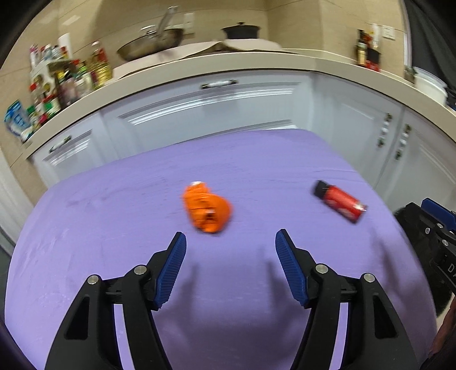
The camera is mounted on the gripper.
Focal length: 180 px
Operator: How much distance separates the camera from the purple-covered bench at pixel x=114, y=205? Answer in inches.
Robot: Estimated at 9 in.
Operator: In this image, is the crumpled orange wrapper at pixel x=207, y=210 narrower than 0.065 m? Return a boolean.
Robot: True
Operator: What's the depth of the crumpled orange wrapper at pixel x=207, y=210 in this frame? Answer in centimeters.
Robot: Somewhere near 16 cm.
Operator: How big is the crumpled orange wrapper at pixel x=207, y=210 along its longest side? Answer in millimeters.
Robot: It comes to about 57 mm.
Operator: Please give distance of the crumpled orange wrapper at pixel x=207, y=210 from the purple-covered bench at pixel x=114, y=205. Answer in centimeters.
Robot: Best guess: 17 cm.
